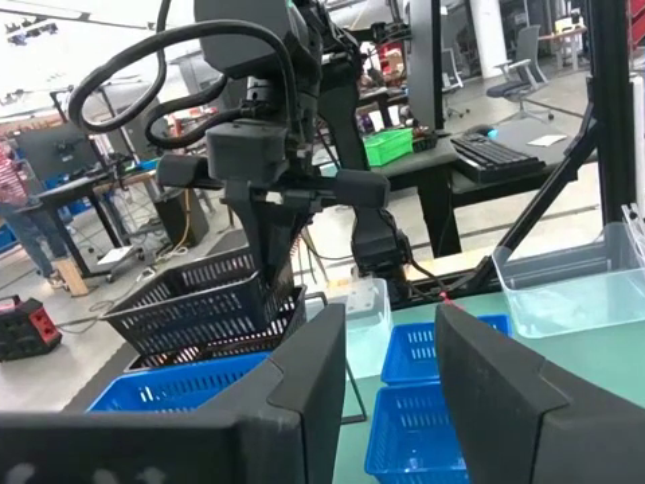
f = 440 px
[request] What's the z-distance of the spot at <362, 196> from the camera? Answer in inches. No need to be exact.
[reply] 13
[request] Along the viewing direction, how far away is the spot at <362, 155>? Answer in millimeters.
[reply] 627
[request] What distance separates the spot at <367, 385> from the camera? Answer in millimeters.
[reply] 582
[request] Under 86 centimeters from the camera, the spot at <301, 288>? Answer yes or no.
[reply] Yes
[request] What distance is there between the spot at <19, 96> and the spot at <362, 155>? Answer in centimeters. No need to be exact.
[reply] 509
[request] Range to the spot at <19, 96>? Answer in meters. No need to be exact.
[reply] 4.49
